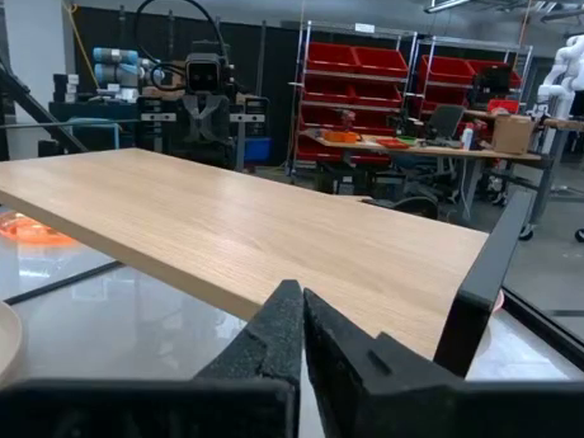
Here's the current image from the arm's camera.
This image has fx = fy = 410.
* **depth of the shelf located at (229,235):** 0.24 m.
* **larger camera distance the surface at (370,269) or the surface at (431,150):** The surface at (431,150).
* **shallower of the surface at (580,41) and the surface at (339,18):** The surface at (580,41).
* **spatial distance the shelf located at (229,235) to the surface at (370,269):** 0.08 m.
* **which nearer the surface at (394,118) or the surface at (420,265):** The surface at (420,265).
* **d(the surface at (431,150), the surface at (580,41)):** 1.12 m.
